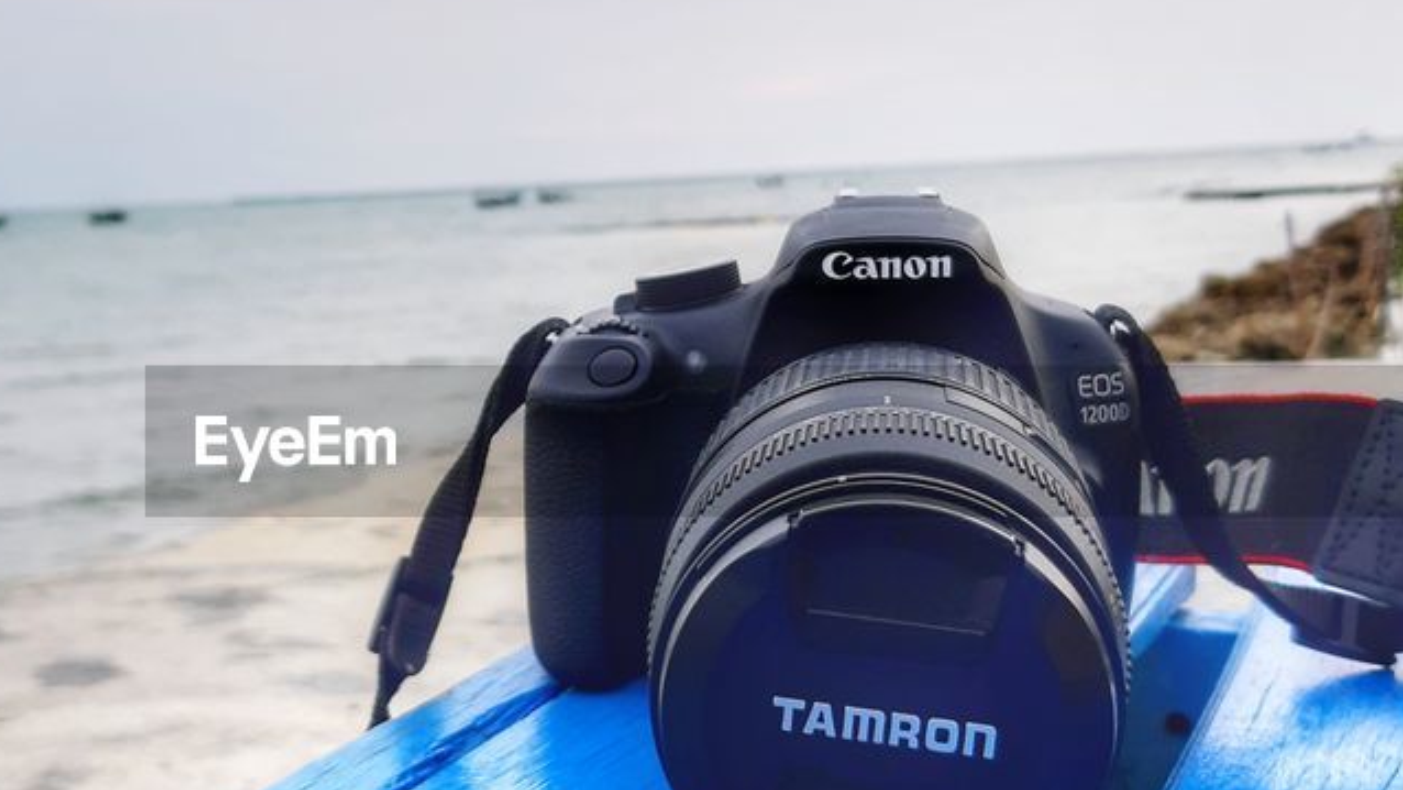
Euclidean the spot at pixel (x=827, y=282)–the black camera strap at (x=1331, y=511) (inches): 6
depth of the camera grip at (x=583, y=553) (inches): 16
the spot at pixel (x=733, y=346)–the camera lens at (x=889, y=643) distance (inches): 4
